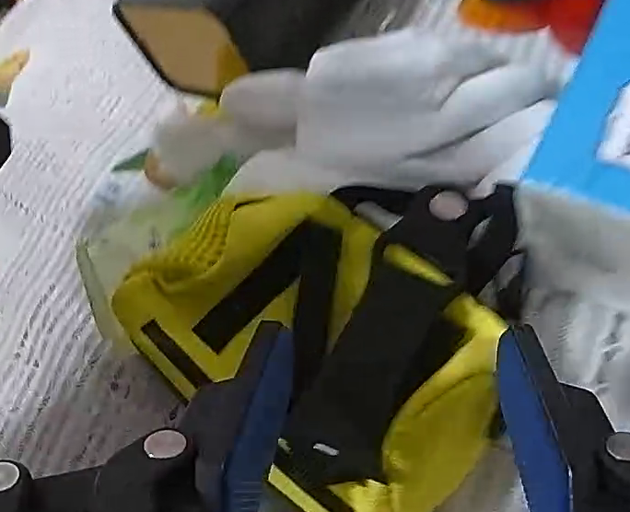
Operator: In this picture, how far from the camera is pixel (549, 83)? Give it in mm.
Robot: 204
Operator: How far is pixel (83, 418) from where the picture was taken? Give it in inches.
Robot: 8.1
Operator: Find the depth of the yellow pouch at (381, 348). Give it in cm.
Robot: 14.2
